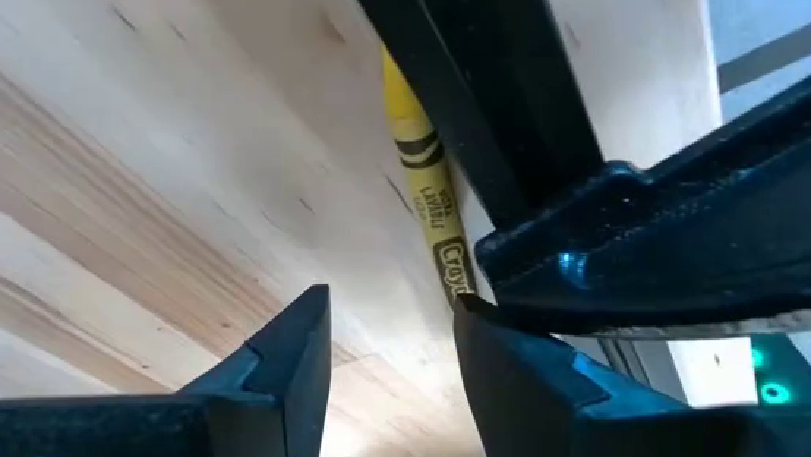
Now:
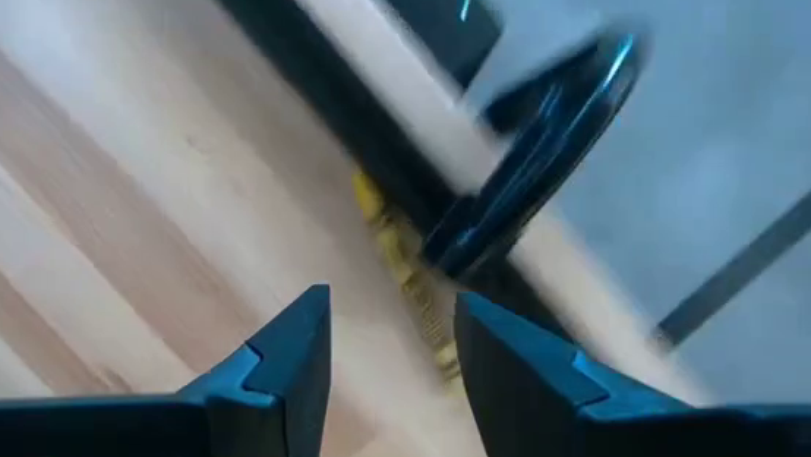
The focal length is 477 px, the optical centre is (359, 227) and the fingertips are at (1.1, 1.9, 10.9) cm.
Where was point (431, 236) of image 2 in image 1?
[497, 245]
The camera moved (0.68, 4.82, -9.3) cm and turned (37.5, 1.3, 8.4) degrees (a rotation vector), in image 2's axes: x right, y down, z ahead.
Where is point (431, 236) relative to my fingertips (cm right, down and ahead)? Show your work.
In image 1: (497, 245)
Lens distortion: small
Corrected for the turn = (497, 245) rotated by (-37.5, -1.3, -8.4) degrees = (550, 589)
Disparity in y = 589 − 236 = 353 px
Pixels from centre = 589 − 227 = 362 px
Depth = (focal length × move down − pixels from centre × move ahead) ÷ disparity = (477 × 4.82 − 362 × (-9.3)) ÷ 353 = (2299.14 − (-3366.6)) ÷ 353 = 5665.74 ÷ 353 = 16.1 cm
Right of the camera = (x − centre x) × depth ÷ focal length = (431 − 359) × 16.1 ÷ 477 = 2.4 cm
Down from the camera = (y − centre y) × depth ÷ focal length = (236 − 227) × 16.1 ÷ 477 = 0.3 cm
Offset = (right, down, depth) − fingertips = (2.4, 0.3, 16.1) − (1.1, 1.9, 10.9) = (1.3, -1.6, 5.2) cm
Between the fingers? no
